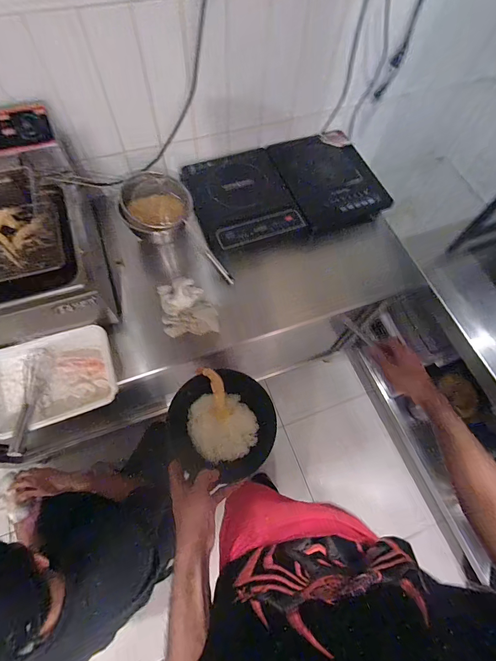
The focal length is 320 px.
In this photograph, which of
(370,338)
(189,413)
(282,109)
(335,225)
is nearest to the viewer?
(189,413)

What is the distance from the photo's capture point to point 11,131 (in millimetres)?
721

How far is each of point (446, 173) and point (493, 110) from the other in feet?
1.235

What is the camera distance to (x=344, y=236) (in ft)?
4.057

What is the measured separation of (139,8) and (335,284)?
1.058 metres

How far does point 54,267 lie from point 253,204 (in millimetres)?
647

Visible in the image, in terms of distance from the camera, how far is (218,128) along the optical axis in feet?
3.177

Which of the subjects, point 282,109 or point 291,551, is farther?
point 282,109

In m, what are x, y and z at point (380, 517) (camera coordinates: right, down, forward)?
(0.587, 0.829, 1.425)

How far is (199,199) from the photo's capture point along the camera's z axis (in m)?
1.069

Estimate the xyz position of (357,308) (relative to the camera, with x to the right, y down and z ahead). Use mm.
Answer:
(472, -96, 1381)

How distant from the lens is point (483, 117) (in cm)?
139.4

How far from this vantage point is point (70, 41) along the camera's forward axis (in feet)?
2.246

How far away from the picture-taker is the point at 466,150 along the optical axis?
60.61 inches

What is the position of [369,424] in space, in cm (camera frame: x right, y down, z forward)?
(60.5, 46.8, 160.1)

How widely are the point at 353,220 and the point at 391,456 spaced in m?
1.129

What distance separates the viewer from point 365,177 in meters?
1.019

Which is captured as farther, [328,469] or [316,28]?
[328,469]

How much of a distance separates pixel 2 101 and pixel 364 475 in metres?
1.778

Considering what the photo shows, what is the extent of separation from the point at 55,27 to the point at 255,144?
0.596 m

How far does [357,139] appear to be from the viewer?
121.3 centimetres

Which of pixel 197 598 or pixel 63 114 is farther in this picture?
pixel 63 114

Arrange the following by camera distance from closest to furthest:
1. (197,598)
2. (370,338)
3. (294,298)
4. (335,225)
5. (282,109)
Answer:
(197,598)
(282,109)
(335,225)
(370,338)
(294,298)
